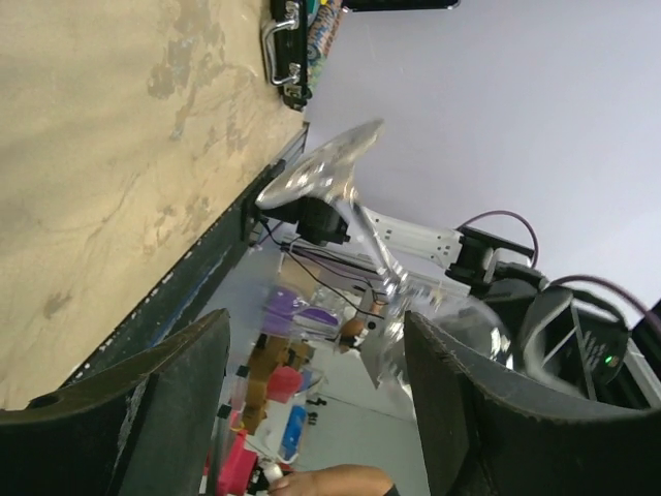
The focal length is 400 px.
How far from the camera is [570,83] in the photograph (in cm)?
75.8

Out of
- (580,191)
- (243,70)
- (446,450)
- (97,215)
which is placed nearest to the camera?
(446,450)

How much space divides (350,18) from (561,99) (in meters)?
0.438

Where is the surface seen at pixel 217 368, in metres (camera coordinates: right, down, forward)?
(-0.038, 0.037, 0.127)

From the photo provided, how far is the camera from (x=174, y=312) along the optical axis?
1.418 feet

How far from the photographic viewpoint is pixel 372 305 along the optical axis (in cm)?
110.2

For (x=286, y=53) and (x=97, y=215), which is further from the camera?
(x=286, y=53)

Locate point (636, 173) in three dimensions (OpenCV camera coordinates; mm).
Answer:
(615, -160, 817)

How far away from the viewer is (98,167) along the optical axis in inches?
9.59

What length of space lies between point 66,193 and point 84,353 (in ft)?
0.428

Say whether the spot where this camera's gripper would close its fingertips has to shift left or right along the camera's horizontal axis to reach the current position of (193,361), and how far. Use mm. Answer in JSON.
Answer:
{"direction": "left", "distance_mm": 29}

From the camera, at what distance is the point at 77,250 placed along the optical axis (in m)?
0.247

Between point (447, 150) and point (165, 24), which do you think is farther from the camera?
point (447, 150)

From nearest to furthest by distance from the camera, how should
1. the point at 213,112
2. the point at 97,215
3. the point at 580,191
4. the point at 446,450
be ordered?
the point at 446,450, the point at 97,215, the point at 213,112, the point at 580,191

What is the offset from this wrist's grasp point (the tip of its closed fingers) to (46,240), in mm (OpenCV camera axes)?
(-151, -30, 70)

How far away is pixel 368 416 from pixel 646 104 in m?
2.818

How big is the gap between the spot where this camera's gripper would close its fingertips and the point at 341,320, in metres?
0.920

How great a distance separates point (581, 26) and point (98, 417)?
0.908 metres

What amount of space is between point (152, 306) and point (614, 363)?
0.408 meters

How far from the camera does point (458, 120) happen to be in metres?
0.835

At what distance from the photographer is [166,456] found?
8.8cm

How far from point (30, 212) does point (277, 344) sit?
3.985 feet

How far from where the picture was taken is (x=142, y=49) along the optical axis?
0.249 metres

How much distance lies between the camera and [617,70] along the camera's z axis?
733 millimetres

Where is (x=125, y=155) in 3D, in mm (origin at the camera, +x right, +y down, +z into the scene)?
(-141, -64, 266)

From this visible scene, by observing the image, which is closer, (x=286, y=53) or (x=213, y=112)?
(x=213, y=112)

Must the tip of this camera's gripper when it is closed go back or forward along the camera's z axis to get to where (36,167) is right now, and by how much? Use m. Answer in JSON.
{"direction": "forward", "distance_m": 0.049}
